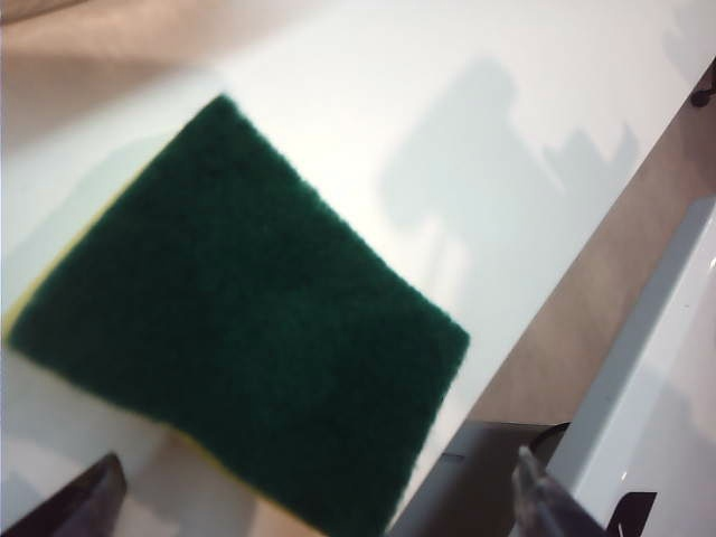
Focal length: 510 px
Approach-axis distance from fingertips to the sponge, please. ~3.1 centimeters
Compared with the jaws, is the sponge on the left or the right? left
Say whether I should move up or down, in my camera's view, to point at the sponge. up
